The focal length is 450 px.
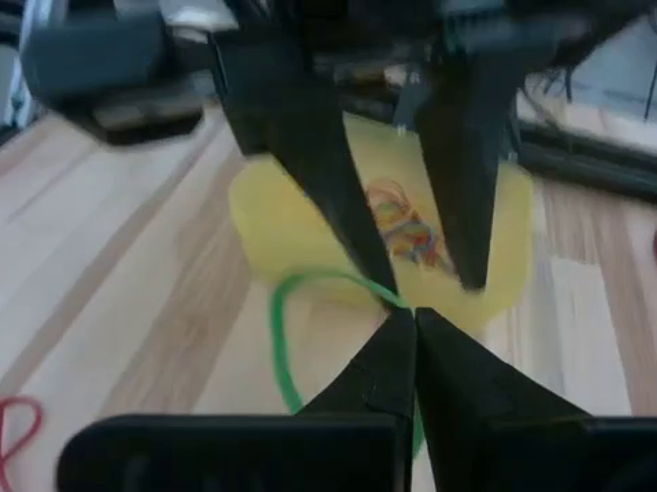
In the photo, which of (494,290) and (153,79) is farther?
(494,290)

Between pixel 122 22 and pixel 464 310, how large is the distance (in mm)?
232

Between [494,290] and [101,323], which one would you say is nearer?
[494,290]

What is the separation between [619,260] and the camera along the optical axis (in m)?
0.36

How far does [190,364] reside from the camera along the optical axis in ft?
0.88

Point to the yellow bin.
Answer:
[267,217]

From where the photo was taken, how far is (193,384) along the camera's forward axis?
26.0 centimetres

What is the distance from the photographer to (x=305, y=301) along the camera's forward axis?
11.96 inches

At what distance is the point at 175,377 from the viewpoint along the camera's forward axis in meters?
0.26

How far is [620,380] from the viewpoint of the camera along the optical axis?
0.926ft

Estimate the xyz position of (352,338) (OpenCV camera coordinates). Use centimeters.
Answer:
(1.6, 6.0, 28.8)

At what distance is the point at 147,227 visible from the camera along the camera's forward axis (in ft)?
1.10

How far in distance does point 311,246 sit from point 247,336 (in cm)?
7.0

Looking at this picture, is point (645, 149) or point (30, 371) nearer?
point (30, 371)

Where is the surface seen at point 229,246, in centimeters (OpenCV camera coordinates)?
(-7.0, 0.1, 33.0)

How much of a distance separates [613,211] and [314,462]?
460 millimetres

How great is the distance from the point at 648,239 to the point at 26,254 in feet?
1.62

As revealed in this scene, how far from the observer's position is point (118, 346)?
272 mm

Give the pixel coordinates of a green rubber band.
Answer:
(290,325)
